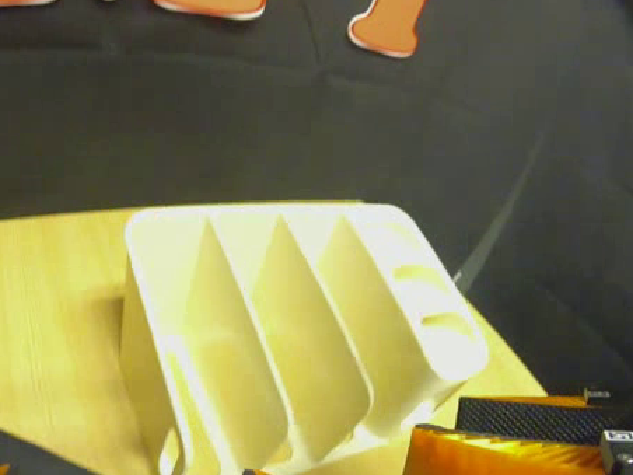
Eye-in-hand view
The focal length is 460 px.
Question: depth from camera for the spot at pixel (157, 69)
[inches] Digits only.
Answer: 21.4

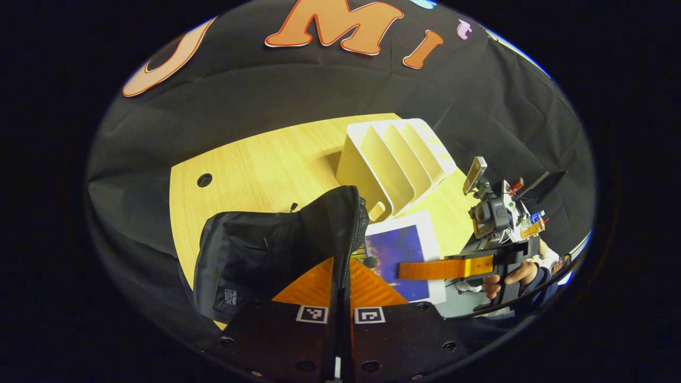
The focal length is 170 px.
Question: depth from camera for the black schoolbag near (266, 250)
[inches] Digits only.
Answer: 11.8

